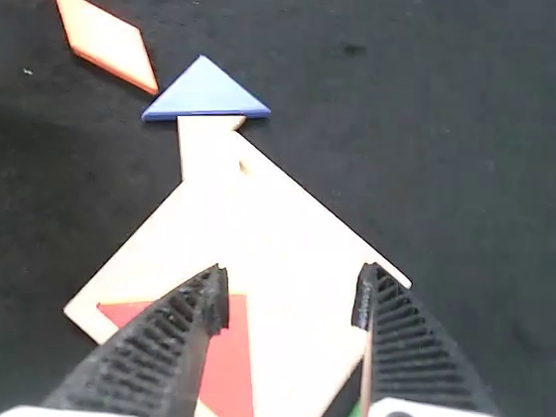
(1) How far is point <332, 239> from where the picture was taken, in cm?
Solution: 24.4
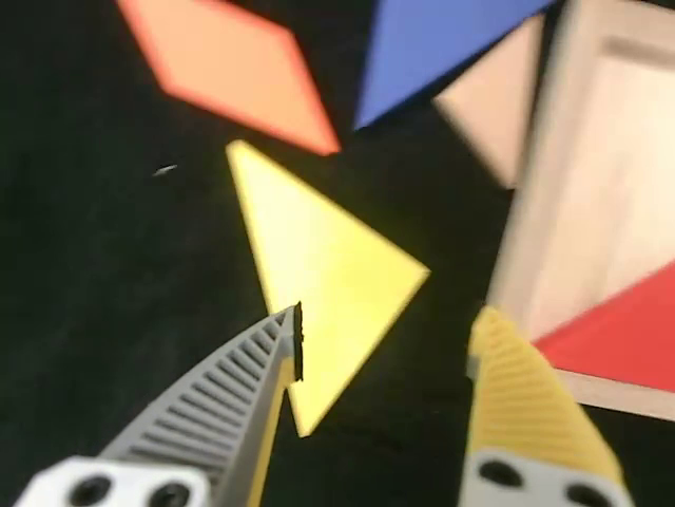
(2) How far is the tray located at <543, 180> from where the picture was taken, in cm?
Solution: 14.3
